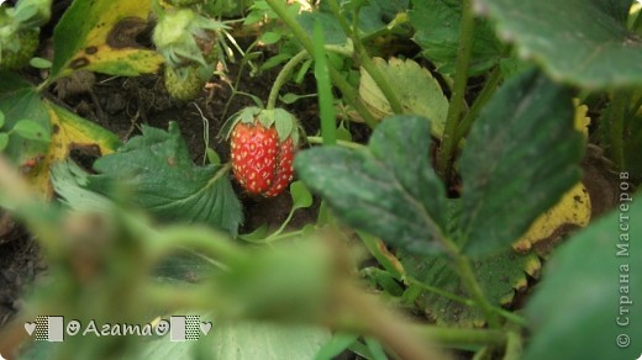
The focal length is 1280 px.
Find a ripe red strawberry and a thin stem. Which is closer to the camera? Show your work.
Ripe red strawberry: at (263, 151), depth ≈ 42.2 cm
Thin stem: at (324, 89), depth ≈ 37.3 cm
Depths: 37.3 < 42.2
Closer to the camera: thin stem
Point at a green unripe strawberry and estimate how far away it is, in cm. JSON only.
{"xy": [185, 37], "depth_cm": 40.8}
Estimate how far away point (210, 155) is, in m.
0.456
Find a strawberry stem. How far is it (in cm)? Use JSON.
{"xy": [284, 78], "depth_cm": 44.0}
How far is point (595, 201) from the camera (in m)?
0.429
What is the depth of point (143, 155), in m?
0.426
